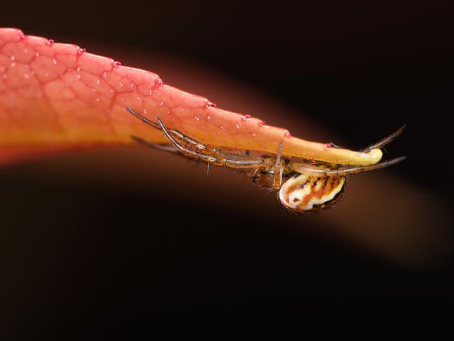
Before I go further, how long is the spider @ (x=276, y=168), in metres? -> It's 0.015 m long.
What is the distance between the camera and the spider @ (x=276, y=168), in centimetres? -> Looks like 4.8 cm.
